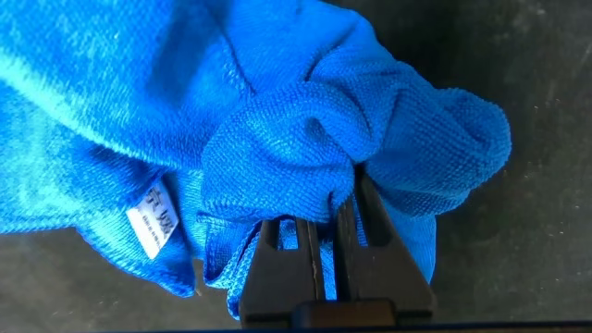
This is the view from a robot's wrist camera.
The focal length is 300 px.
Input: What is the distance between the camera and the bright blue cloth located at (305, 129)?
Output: Around 0.08 m.
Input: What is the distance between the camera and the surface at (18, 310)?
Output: Around 0.18 m.
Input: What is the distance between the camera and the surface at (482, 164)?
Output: Around 0.09 m.
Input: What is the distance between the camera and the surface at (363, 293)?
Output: Around 0.07 m.
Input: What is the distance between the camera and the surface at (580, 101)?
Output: Around 0.12 m.
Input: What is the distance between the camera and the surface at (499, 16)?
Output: Around 0.11 m.
